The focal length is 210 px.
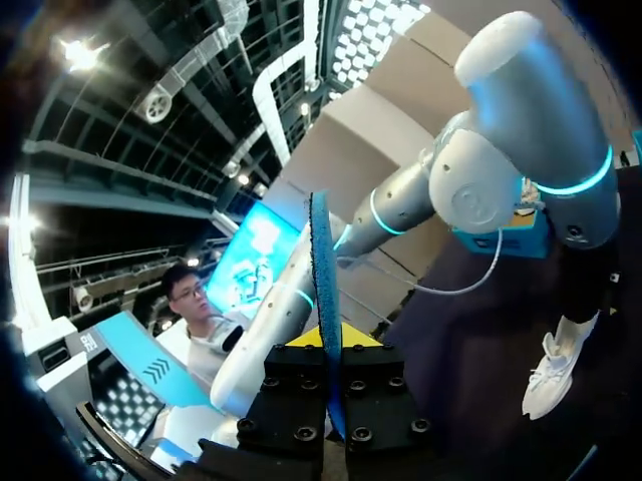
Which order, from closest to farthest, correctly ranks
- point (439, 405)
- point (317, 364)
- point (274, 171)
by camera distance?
point (317, 364) < point (439, 405) < point (274, 171)

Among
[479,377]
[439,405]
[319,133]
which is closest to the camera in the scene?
[479,377]

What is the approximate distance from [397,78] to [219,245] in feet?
24.029

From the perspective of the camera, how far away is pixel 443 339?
601 millimetres

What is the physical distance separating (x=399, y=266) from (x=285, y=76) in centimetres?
636.0

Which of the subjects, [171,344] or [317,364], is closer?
[317,364]

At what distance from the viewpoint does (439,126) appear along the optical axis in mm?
1799

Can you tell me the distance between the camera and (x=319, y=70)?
15.375 feet

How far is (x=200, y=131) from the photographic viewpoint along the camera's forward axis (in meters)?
4.249

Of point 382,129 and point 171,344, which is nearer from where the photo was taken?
point 382,129

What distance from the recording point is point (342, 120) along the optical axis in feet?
5.010

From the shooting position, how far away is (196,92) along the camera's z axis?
9.803ft

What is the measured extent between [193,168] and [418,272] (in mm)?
6382

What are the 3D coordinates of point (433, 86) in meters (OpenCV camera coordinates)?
(1.025, -1.662, 1.545)

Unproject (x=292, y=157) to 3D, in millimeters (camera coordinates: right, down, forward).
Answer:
(-384, -803, 1766)

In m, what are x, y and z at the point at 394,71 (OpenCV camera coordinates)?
(0.619, -1.817, 1.567)

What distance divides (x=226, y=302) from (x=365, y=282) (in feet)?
4.425

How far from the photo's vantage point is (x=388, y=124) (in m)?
1.690

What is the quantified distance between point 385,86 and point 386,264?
74.34 inches

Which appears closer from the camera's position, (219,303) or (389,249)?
(219,303)

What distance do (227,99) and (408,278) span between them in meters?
5.953

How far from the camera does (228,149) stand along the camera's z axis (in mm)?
5570

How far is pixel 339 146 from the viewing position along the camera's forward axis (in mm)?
1645
